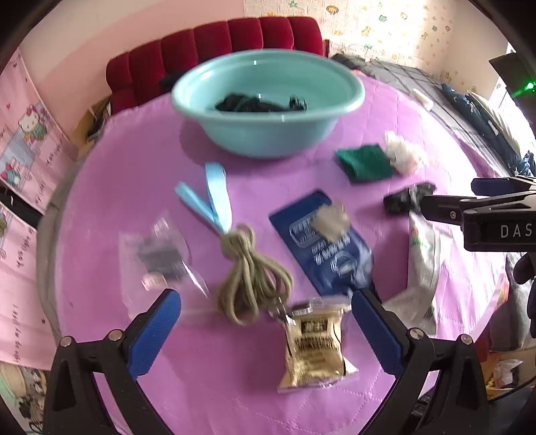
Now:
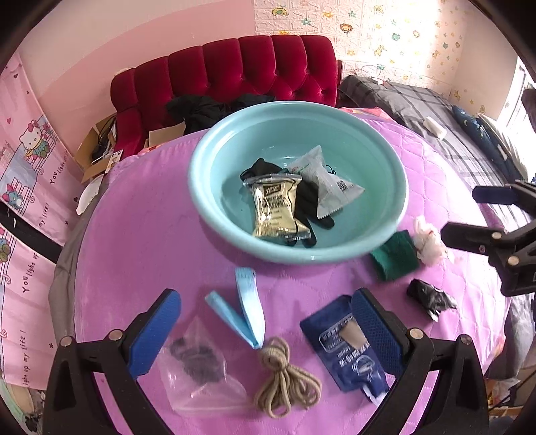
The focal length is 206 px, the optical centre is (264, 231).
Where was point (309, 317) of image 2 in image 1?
[279, 211]
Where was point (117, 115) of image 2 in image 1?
[112, 95]
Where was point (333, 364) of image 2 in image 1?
[308, 261]
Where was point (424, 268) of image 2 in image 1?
[399, 179]
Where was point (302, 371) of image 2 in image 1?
[268, 258]
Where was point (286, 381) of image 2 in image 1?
[250, 270]
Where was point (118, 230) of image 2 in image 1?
[108, 163]
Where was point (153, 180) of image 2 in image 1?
[144, 124]
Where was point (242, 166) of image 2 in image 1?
[221, 98]
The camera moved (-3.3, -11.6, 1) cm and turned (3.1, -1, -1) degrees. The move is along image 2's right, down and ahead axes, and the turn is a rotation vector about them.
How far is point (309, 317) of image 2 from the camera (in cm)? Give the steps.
Same point in image 1: (279, 211)
Lens distortion: too large to triangulate
Depth ≈ 23.1 cm
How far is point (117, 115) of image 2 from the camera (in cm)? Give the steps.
Same point in image 1: (112, 95)
Lens distortion: too large to triangulate
Depth ≈ 76.6 cm
